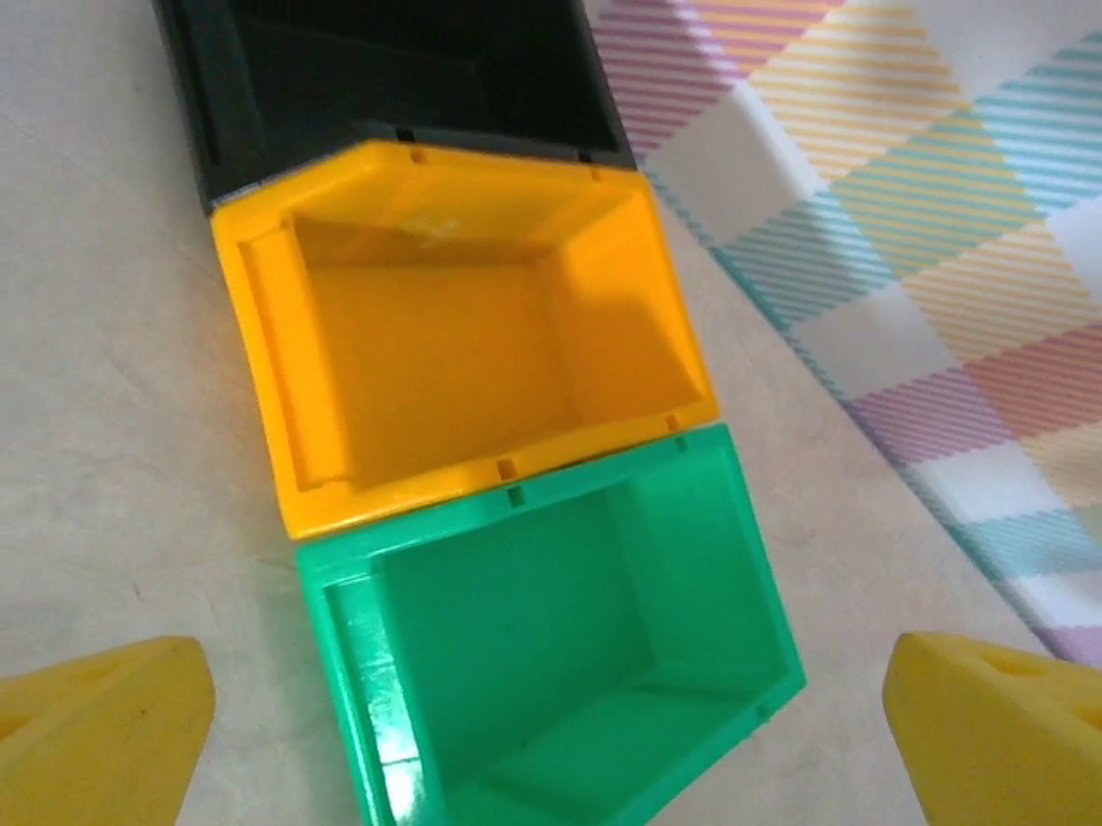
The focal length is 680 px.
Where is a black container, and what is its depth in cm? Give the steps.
Location: (288, 81)
Edges: (185, 105), (598, 63)
Span in the image = sqrt((598 - 185)^2 + (105 - 63)^2) = 415 px
True span ≈ 17.9 cm
Depth = focal length * true span / span in the image = 680 * 17.9 / 415 = 29.3 cm
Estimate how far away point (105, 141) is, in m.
0.253
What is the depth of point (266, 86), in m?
0.299
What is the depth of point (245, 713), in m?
0.231
